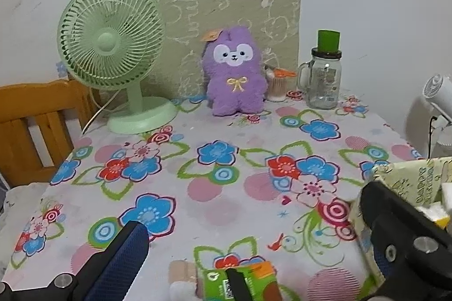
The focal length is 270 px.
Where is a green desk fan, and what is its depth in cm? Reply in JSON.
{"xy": [111, 28], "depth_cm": 39.0}
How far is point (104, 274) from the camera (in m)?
0.075
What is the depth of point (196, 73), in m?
0.696
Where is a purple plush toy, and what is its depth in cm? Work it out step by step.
Pixel: (231, 59)
Edge pixels: (207, 75), (260, 67)
Size in the image = sqrt((260 - 207)**2 + (75 - 67)**2) = 54 px
Physical size ~ 12.6 cm
Distance from the camera = focal length * physical size / size in the image = 270 * 12.6 / 54 = 63.0 cm
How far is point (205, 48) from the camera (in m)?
0.631
